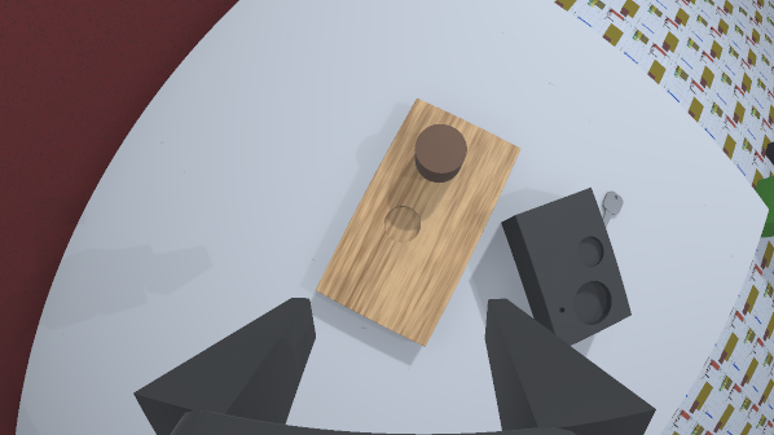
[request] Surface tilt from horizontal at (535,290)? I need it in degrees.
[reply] Approx. 89°.
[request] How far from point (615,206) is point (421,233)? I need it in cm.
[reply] Approx. 20 centimetres.
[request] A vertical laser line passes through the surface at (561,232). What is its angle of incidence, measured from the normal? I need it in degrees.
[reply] Approx. 0°.
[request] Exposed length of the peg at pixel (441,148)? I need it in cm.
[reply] Approx. 3 centimetres.
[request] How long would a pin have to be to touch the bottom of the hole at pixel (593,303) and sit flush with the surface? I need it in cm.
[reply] Approx. 1 centimetre.
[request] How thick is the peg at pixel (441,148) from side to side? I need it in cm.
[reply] Approx. 4 centimetres.
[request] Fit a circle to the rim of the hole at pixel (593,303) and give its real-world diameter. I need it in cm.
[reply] Approx. 4 centimetres.
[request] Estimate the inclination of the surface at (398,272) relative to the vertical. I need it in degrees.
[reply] Approx. 90°.
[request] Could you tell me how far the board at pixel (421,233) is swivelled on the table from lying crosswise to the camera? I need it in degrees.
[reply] Approx. 63°.
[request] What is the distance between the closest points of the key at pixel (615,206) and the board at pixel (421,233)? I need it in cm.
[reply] Approx. 10 centimetres.
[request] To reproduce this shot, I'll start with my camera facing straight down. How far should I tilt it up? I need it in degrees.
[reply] Approx. 9°.
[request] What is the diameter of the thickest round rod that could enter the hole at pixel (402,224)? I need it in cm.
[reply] Approx. 3 centimetres.
